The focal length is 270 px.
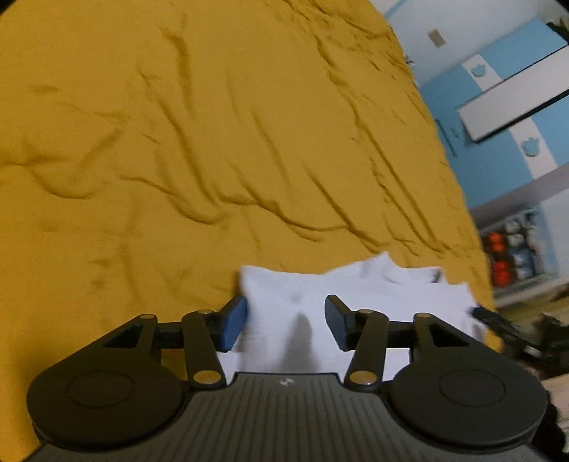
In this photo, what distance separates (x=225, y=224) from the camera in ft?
0.59

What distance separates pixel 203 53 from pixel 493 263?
6.658 feet

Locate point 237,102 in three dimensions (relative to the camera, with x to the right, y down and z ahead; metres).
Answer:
(-0.045, -0.135, 0.229)

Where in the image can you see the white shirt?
[356,288]

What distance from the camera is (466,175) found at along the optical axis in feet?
4.68

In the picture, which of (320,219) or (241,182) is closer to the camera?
(241,182)

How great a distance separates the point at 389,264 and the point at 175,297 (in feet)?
0.73

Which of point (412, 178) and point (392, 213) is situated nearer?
point (392, 213)

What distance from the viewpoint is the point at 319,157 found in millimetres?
277

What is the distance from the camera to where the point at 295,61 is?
34.8cm

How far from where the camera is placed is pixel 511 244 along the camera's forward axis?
134.1 cm

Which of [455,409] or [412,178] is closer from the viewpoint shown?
[455,409]

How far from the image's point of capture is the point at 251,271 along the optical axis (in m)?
0.17

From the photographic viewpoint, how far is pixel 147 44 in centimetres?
18.4

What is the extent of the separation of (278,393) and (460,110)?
2129 mm

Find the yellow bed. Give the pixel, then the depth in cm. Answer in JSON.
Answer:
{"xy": [213, 142], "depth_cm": 19.5}

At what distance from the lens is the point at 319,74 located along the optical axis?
383 millimetres

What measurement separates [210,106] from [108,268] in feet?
0.53

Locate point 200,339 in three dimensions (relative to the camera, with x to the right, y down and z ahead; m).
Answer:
(-0.028, 0.033, 0.080)
